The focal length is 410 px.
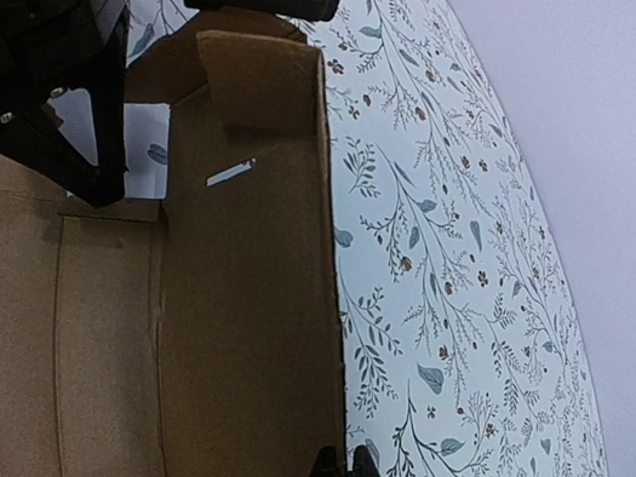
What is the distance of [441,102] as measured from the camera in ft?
1.390

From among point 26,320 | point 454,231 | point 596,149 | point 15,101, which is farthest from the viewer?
point 596,149

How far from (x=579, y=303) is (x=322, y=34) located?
0.492m

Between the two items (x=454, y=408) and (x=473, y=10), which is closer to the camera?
(x=454, y=408)

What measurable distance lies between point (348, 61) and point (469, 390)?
0.996 ft

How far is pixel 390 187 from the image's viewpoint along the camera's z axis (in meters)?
0.324

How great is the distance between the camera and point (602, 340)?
48.6 cm

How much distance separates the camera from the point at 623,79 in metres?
0.401

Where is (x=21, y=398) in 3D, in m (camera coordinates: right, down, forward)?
(-0.131, 0.069, 0.140)

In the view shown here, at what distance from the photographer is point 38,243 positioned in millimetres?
163

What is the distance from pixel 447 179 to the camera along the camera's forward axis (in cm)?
38.0

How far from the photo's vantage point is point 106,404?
0.541 feet

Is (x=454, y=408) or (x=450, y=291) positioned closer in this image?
(x=454, y=408)

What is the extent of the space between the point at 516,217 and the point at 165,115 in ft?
1.330

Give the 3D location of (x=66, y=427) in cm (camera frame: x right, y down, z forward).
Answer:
(-11.5, 8.4, 14.9)

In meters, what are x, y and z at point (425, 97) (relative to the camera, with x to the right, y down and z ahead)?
(0.111, -0.148, 0.404)

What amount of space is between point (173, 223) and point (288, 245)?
77 mm

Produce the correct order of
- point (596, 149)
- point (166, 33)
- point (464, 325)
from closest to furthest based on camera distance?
point (166, 33)
point (464, 325)
point (596, 149)

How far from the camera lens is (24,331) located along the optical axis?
14.9 cm

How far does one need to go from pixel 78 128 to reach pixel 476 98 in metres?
0.463

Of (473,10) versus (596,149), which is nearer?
(596,149)

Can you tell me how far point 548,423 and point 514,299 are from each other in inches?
6.15

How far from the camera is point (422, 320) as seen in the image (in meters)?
0.303
